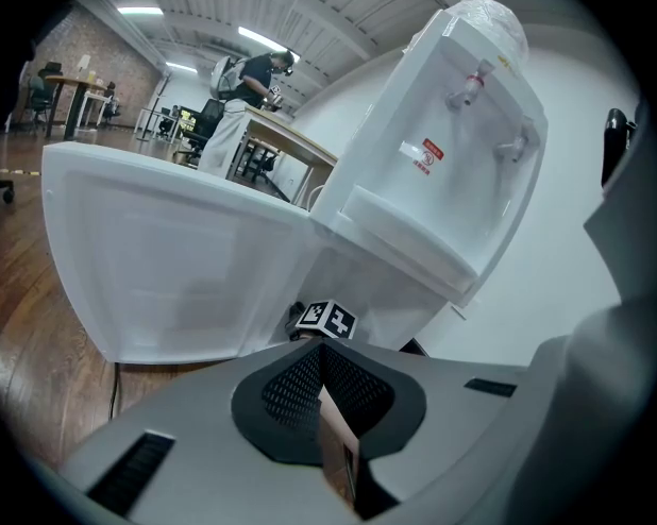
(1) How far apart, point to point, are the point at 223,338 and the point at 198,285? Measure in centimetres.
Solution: 14.6 centimetres
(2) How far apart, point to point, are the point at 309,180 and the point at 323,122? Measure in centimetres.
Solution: 131.8 centimetres
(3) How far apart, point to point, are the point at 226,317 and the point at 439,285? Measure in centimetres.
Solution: 30.3 centimetres
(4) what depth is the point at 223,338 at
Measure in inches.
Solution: 9.6 inches
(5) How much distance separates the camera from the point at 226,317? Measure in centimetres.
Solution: 21.4 centimetres
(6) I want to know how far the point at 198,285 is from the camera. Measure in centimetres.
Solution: 15.7 centimetres
